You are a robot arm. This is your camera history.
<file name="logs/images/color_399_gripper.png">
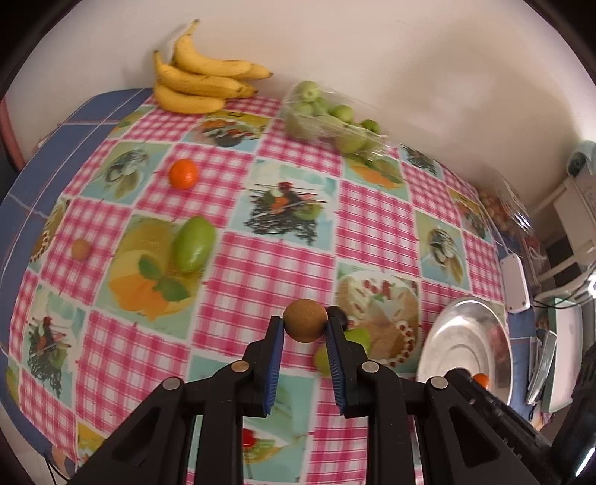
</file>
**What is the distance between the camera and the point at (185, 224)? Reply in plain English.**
The camera sees the point at (185, 224) at a depth of 19.0 cm.

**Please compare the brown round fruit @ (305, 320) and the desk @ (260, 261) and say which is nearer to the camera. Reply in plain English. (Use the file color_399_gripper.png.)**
From the camera's viewpoint, the closer of the brown round fruit @ (305, 320) and the desk @ (260, 261) is the brown round fruit.

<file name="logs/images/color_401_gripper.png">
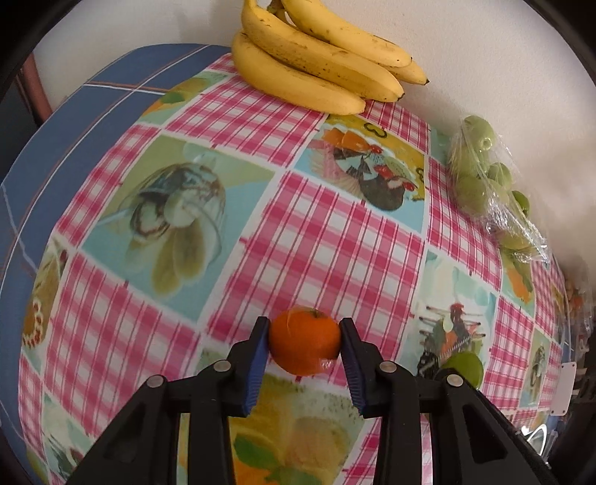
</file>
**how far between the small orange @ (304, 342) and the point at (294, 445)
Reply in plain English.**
As the crow flies, the small orange @ (304, 342) to the point at (294, 445) is 8.0 cm.

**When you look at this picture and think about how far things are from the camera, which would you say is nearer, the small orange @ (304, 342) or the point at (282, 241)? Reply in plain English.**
Comparing how far the small orange @ (304, 342) and the point at (282, 241) are from the camera, the nearer is the small orange @ (304, 342).

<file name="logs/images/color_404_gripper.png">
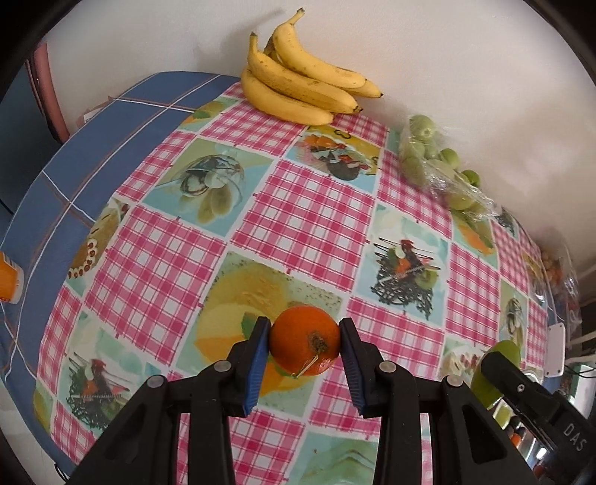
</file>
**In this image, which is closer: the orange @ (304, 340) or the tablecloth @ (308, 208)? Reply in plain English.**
For the orange @ (304, 340) versus the tablecloth @ (308, 208), closer to the camera is the orange.

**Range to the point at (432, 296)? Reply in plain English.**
From where the picture was taken, the point at (432, 296) is about 22.7 cm away.

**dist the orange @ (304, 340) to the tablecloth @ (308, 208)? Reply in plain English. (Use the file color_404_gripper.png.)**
The tablecloth @ (308, 208) lies at a distance from the orange @ (304, 340) of about 16.5 cm.

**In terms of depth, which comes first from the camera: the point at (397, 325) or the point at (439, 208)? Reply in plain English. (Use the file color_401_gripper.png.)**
Out of the point at (397, 325) and the point at (439, 208), closest to the camera is the point at (397, 325).

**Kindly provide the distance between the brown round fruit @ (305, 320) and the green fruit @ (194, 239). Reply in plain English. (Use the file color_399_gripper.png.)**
Taking depth into account, the brown round fruit @ (305, 320) and the green fruit @ (194, 239) are 12.9 cm apart.

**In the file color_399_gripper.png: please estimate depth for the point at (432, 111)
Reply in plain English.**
From the lens, the point at (432, 111) is about 33.8 cm away.

